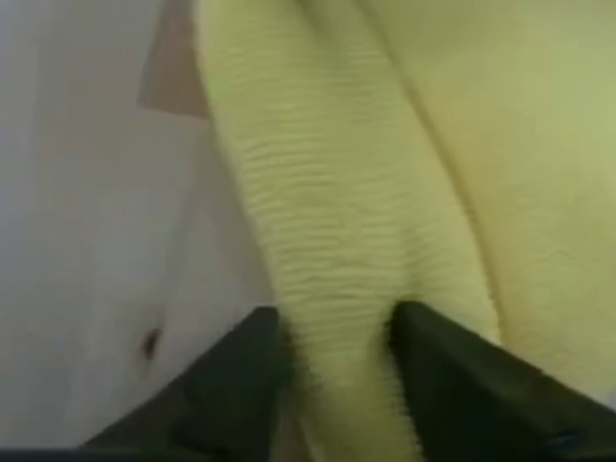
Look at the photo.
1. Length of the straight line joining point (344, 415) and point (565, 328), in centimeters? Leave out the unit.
4.5
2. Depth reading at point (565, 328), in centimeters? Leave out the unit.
10.6
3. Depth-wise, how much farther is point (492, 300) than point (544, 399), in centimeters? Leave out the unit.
3.8
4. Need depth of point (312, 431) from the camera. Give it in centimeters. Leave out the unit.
9.2
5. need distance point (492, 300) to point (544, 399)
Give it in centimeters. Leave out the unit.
3.9
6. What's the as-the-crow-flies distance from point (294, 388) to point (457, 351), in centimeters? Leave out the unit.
2.7
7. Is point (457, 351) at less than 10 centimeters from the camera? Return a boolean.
True
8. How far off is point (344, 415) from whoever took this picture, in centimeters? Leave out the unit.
9.3
